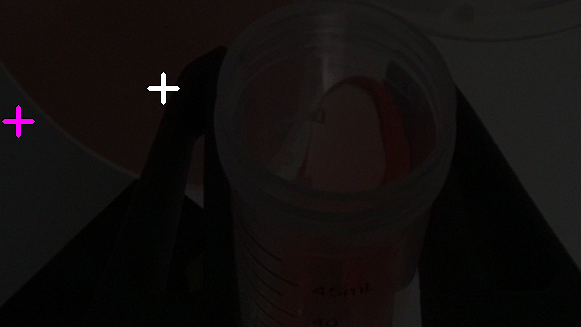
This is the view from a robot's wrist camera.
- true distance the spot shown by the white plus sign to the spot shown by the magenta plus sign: 28.9 cm.
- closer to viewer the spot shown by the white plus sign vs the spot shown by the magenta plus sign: The spot shown by the white plus sign.
